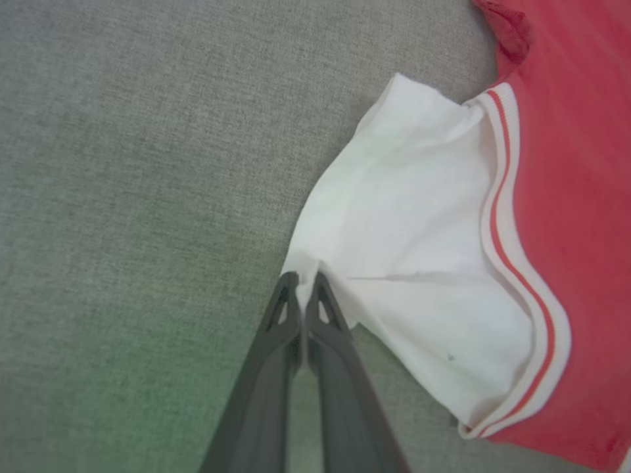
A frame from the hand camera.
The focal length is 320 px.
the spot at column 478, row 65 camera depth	0.152 m.
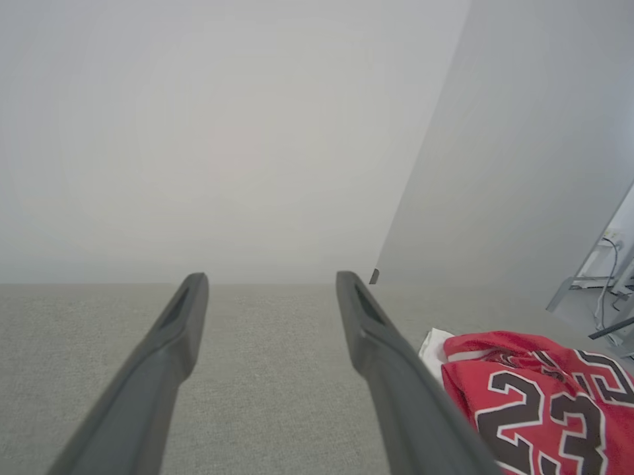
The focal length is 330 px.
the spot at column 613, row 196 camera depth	1.137 m.
